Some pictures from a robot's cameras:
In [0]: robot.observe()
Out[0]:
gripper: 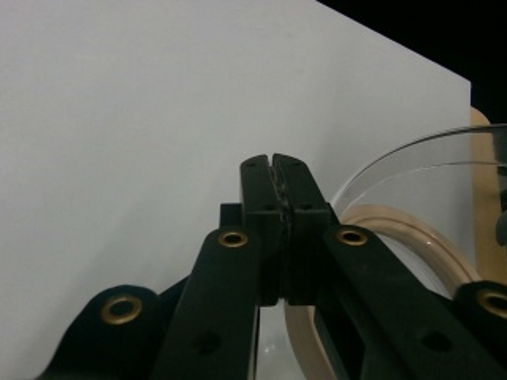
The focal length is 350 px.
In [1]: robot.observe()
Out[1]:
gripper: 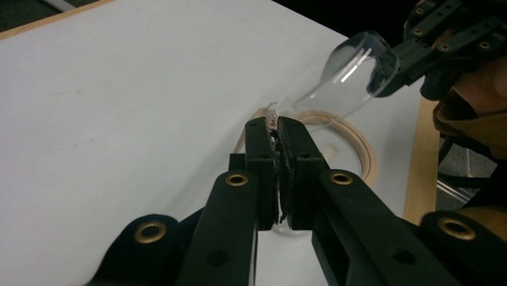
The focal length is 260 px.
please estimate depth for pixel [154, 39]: 37.6 centimeters
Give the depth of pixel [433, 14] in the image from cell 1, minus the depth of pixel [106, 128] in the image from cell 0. -4.9 centimeters
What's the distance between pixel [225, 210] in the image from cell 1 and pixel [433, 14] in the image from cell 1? 20.7 centimeters
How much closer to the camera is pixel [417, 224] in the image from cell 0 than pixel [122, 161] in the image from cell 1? 11.0 centimeters
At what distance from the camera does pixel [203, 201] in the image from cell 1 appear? 24.7 centimeters
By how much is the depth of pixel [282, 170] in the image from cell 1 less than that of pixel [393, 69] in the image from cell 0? 31.1 centimeters
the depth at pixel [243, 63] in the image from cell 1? 39.1 centimeters
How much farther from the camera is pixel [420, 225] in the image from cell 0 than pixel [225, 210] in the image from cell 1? 7.7 centimeters
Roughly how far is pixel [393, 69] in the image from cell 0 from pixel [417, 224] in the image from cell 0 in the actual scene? 31.9 centimeters
